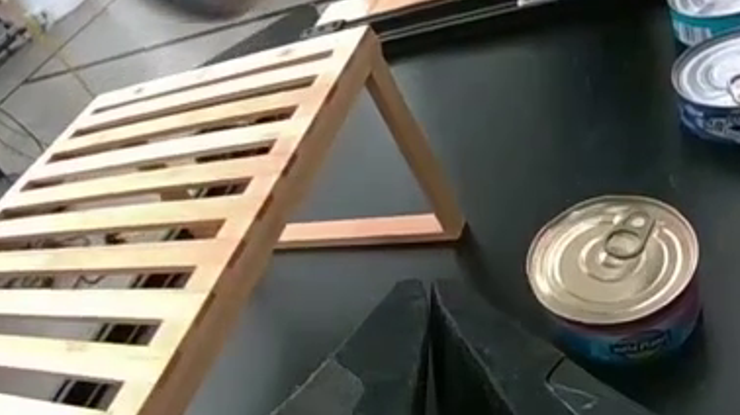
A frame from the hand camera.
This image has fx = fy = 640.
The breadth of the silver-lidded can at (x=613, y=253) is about 7.8 cm.
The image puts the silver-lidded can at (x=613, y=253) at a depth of 33.2 cm.
